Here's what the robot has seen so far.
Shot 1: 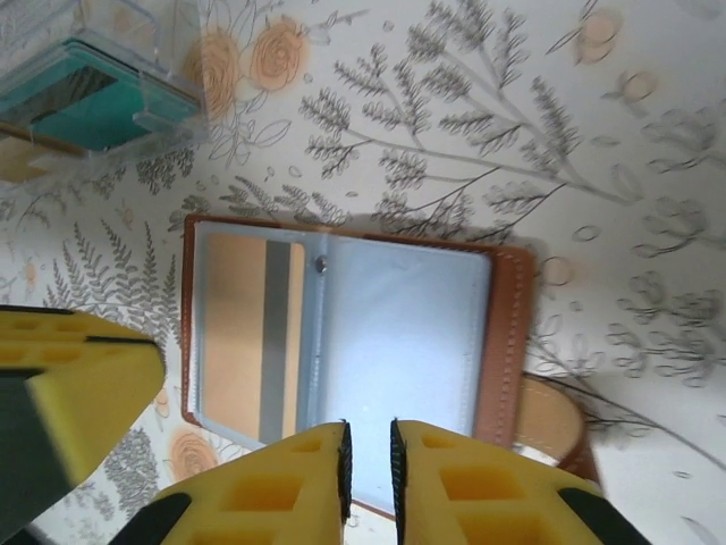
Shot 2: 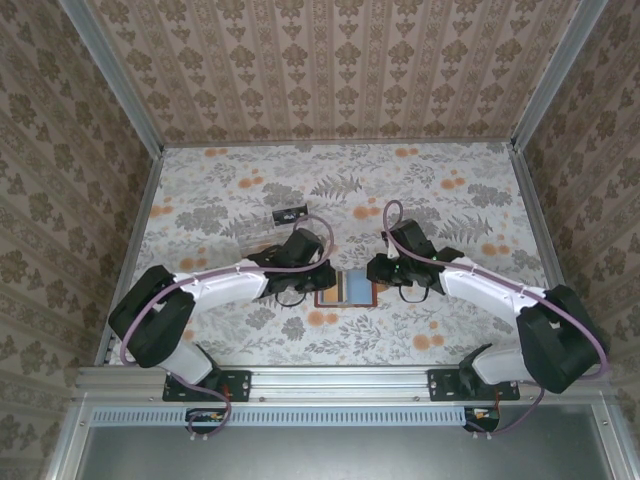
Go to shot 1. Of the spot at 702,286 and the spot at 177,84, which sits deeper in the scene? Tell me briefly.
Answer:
The spot at 177,84 is deeper.
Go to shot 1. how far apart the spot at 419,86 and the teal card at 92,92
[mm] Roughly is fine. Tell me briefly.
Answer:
Just about 138 mm.
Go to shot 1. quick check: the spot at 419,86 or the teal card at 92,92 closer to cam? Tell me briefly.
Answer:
The nearer one is the spot at 419,86.
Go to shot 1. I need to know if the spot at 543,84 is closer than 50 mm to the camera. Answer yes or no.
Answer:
no
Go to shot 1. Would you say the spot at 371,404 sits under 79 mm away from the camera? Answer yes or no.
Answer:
no
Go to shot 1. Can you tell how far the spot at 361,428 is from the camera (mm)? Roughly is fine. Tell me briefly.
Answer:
Estimated at 163 mm.
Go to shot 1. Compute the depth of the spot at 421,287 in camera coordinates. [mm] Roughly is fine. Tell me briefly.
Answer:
Estimated at 145 mm.
